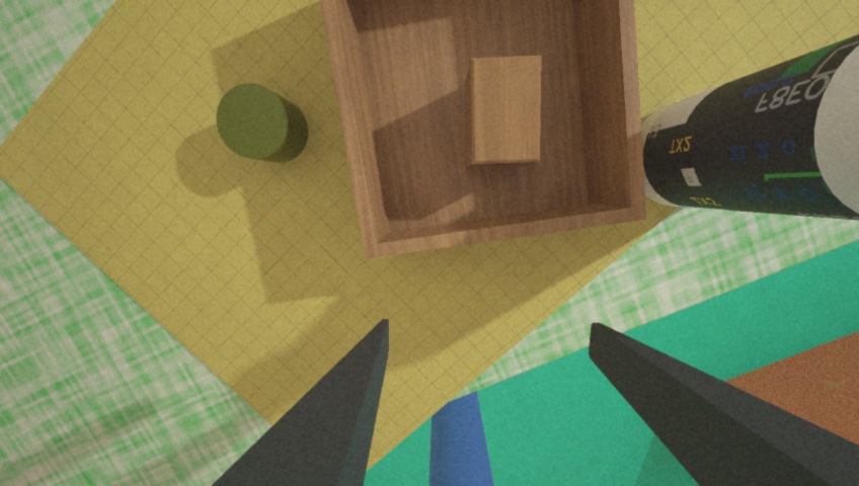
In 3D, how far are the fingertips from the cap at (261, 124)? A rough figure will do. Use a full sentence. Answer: The gap between the jaw tips and the cap at (261, 124) is about 166 millimetres.
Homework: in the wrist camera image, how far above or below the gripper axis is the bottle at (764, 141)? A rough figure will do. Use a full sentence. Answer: In the tool frame, the up-or-down offset from the tool line to the bottle at (764, 141) is 68 millimetres up.
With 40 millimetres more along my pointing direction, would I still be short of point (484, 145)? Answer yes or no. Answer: yes
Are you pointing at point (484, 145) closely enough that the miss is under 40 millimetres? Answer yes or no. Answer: no
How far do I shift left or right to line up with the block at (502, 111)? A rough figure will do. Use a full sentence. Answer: For the fingers to line up with the block at (502, 111), the hand should shift 16 millimetres right.
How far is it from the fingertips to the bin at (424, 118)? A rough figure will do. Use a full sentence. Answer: The bin at (424, 118) sits 148 millimetres from the gripper's fingertips.
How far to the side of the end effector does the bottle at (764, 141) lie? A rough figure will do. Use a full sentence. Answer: Compared with the fingertips, the bottle at (764, 141) sits off to the side by 102 millimetres right.
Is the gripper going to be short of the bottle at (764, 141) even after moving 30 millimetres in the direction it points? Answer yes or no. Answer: no
